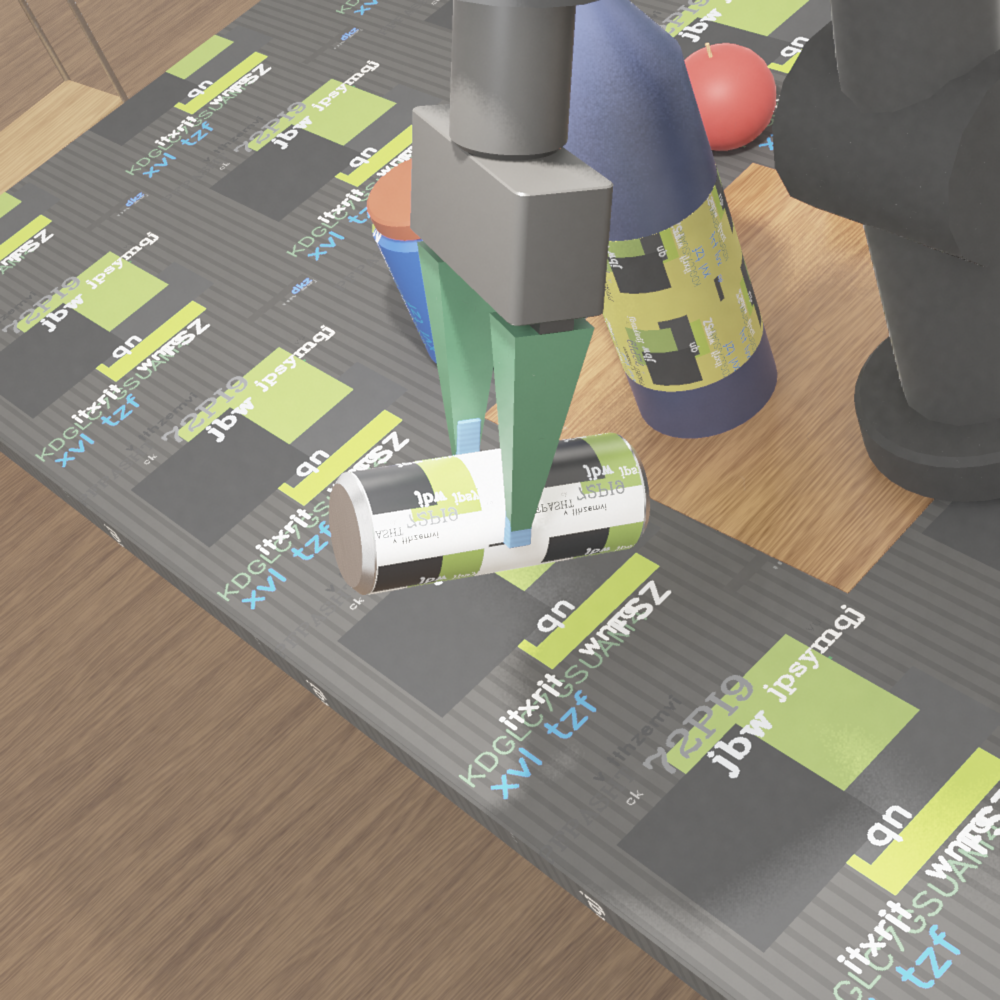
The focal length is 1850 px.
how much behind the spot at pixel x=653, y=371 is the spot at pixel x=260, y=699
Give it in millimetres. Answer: About 1259 mm.
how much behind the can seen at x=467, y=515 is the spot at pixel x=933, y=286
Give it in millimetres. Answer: About 153 mm.
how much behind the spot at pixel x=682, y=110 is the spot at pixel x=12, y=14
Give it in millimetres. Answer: About 3035 mm.
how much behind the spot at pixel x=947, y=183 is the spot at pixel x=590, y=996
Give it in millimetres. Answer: About 1046 mm.
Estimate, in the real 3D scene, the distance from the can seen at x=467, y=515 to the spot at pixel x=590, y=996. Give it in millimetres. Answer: About 1227 mm.
